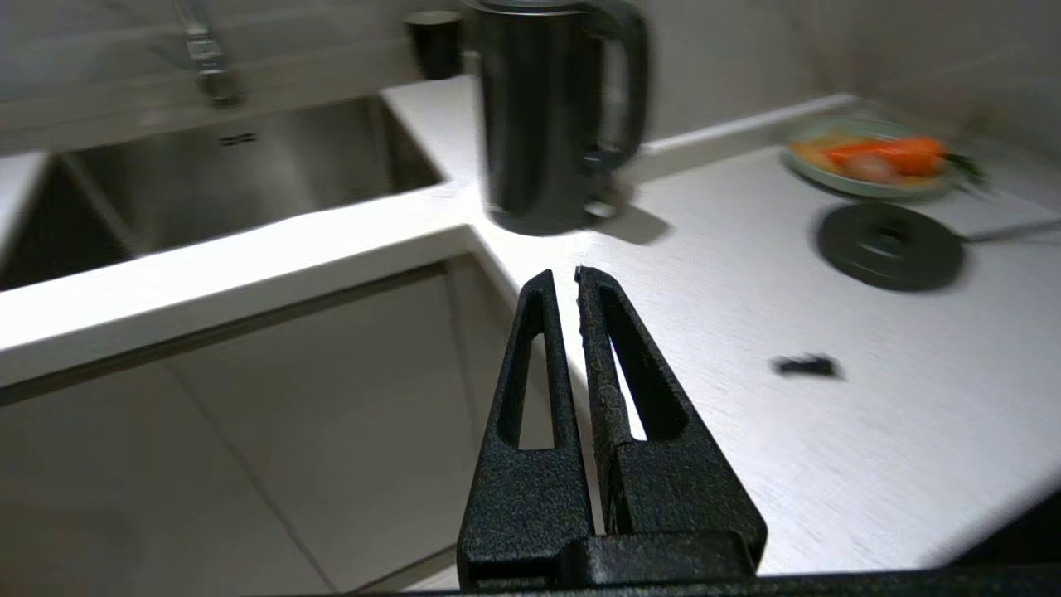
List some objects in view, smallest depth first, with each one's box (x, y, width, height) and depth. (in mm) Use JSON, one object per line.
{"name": "small black object", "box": [773, 356, 64, 21], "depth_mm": 431}
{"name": "black electric kettle", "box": [465, 0, 184, 235], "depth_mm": 471}
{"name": "small black object", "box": [816, 203, 148, 88], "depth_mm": 523}
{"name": "orange carrot", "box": [824, 137, 123, 39], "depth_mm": 598}
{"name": "green plate", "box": [782, 117, 174, 84], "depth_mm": 723}
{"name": "stainless steel sink", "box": [0, 97, 440, 192], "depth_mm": 851}
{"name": "metal faucet", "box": [172, 0, 68, 107], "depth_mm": 852}
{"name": "black cup", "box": [405, 11, 58, 69], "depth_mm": 906}

